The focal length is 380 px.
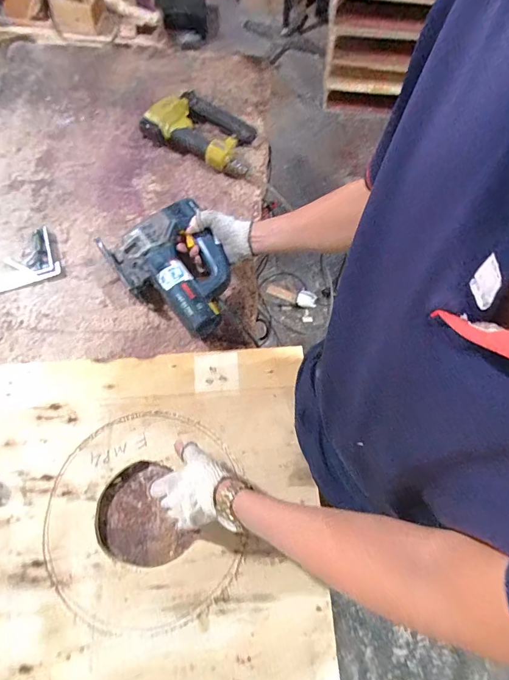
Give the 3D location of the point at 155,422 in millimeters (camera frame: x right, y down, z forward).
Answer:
(-161, 135, 618)

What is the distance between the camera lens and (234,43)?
1653mm

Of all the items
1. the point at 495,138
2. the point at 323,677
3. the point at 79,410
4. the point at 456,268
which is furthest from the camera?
the point at 79,410

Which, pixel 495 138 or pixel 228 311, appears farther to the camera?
pixel 228 311

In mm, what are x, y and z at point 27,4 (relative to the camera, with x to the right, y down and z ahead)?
(-859, -1272, 1418)

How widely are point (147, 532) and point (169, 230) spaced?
496 mm

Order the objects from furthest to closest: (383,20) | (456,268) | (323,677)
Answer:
1. (383,20)
2. (323,677)
3. (456,268)

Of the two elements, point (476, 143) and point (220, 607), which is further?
point (220, 607)

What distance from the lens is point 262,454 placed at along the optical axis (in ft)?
1.987

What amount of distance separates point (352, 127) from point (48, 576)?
1783 mm

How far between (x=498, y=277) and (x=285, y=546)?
1.086 feet

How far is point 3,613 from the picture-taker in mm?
534

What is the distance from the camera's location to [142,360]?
65.2 centimetres

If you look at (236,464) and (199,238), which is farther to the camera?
(199,238)

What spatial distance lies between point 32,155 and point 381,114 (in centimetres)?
138.8

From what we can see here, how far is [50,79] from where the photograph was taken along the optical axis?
0.871 meters

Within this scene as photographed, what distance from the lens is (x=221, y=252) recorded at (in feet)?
2.188

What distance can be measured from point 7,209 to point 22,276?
162mm

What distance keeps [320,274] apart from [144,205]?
2.812 ft

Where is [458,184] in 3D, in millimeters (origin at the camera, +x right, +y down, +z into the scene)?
(117, -89, 213)

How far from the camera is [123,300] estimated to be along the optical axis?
705mm

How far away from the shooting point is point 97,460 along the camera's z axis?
60.0 centimetres

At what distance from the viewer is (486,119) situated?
19.6cm
